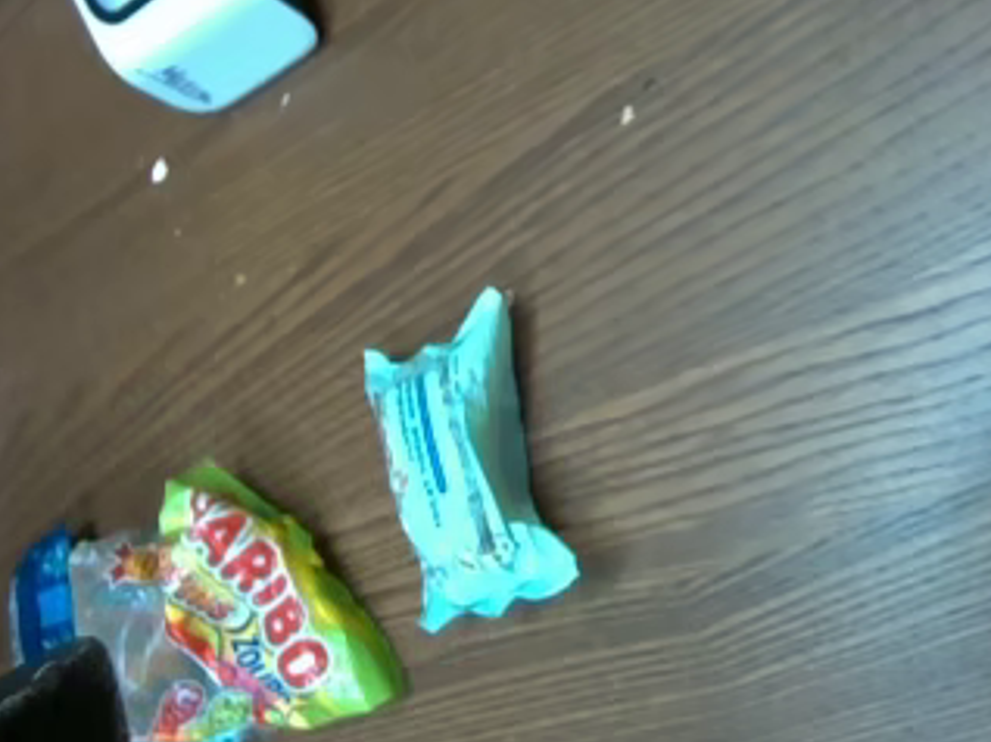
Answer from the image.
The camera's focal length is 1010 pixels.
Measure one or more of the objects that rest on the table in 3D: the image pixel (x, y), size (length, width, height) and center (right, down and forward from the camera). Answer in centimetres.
- light blue candy wrapper: [450, 419], [11.4, 6.5, 4.7], [-0.6, 3.5, 40.3] cm

